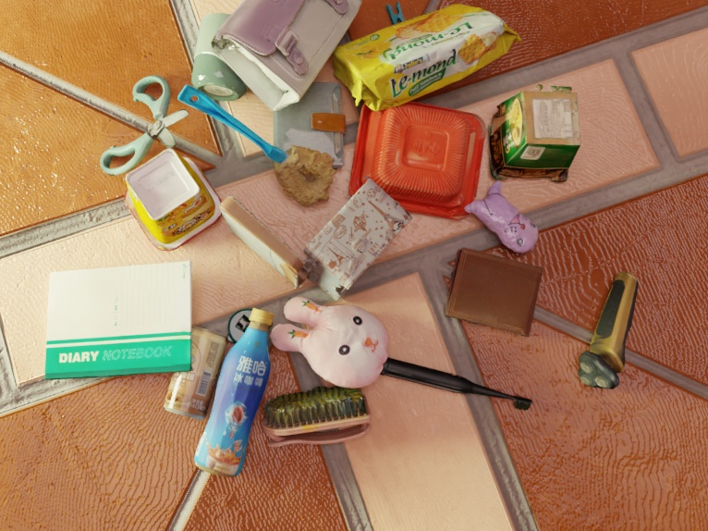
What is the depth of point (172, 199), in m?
1.101
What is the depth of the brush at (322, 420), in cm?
113.3
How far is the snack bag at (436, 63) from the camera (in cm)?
120.6
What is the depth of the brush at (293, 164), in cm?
117.6
